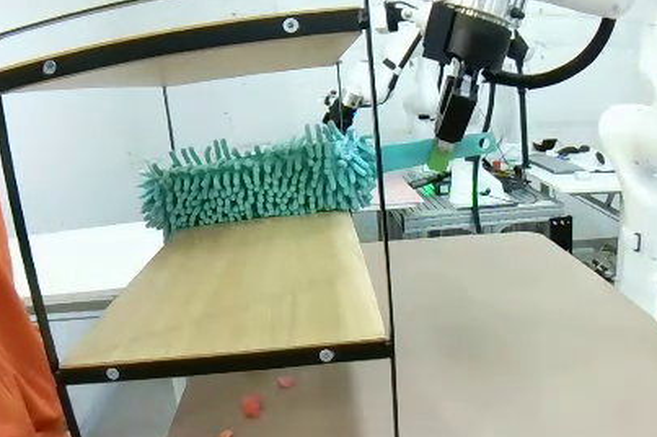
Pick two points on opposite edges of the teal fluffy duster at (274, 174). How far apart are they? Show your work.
Actual span ≈ 26.9 cm
Endpoints: (142, 191), (375, 162)
Span in the image = sqrt((375 - 142)^2 + (191 - 162)^2) = 235 px
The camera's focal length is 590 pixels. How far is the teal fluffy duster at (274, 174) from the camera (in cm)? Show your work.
Depth = focal length * actual span / span in the image = 590 * 26.9 / 235 = 67.5 cm
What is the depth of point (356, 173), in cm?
64.0
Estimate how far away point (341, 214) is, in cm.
64.8
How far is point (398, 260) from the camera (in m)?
1.000
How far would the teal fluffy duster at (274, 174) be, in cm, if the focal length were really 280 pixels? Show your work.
Depth = focal length * actual span / span in the image = 280 * 26.9 / 235 = 32.1 cm
